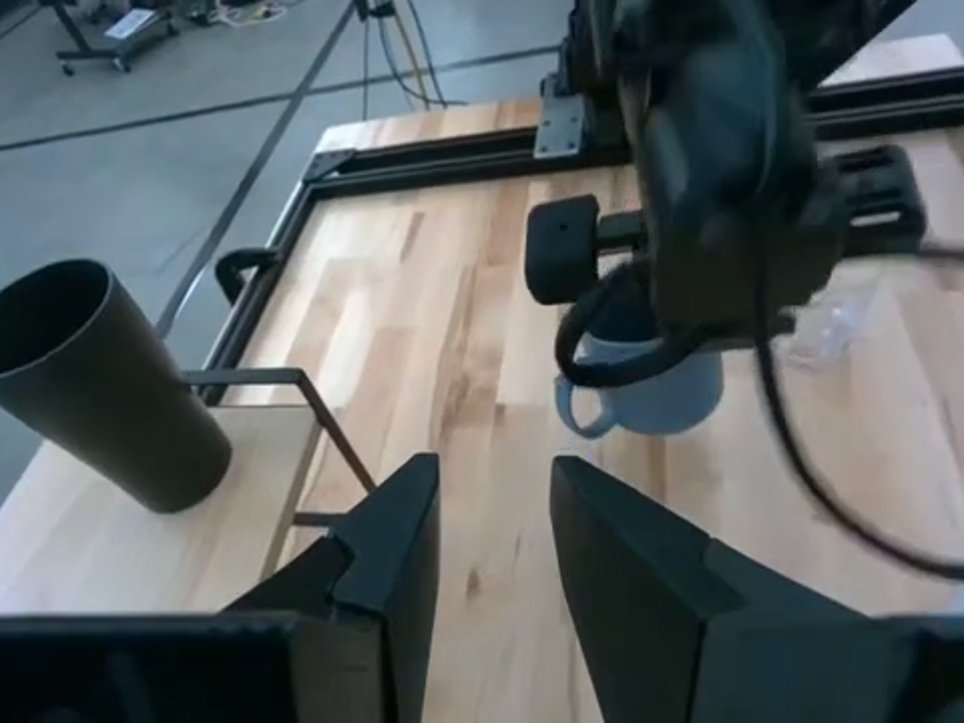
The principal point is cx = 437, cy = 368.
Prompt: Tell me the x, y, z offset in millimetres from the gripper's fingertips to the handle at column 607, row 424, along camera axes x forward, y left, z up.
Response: (317, -101, -18)

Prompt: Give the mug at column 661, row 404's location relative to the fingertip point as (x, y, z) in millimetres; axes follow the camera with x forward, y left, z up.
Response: (279, -124, -3)

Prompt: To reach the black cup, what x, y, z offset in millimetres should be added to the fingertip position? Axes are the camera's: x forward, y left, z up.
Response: (156, 166, 26)

